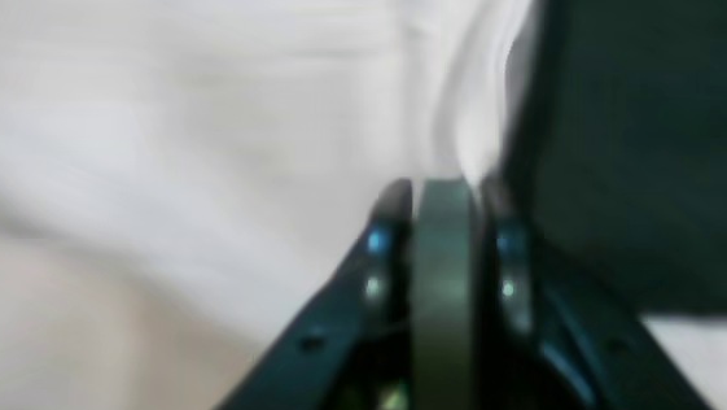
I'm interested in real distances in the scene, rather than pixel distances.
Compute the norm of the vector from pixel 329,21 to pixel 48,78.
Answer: around 6 cm
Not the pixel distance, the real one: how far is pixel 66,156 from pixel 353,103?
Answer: around 6 cm
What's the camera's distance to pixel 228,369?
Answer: around 13 cm
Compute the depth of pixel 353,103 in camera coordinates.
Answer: around 14 cm
